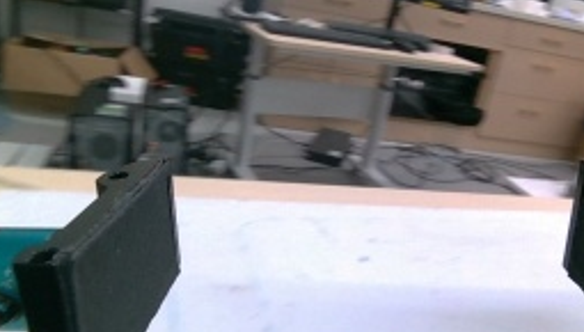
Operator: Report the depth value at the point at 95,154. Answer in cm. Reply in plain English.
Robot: Relative to the camera, the point at 95,154 sits at a depth of 151.2 cm.
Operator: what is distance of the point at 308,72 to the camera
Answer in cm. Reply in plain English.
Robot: The point at 308,72 has a depth from the camera of 280.4 cm.
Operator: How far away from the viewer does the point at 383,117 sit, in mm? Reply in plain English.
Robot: From the viewpoint of this photo, the point at 383,117 is 2169 mm away.
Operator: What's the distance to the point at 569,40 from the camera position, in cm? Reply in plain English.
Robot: From the lens, the point at 569,40 is about 291.1 cm away.
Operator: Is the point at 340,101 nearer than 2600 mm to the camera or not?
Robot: yes
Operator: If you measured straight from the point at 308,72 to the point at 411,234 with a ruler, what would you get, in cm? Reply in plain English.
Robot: In the real scene, the point at 308,72 and the point at 411,234 are separated by 243.8 cm, point to point.
